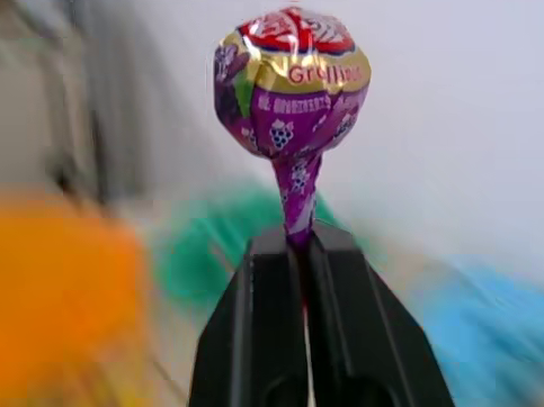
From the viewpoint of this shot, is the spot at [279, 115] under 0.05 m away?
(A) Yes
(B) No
B
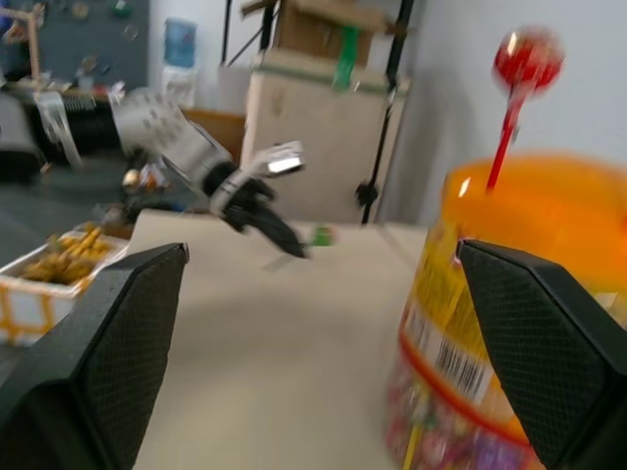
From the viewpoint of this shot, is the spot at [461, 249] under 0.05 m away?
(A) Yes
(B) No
B
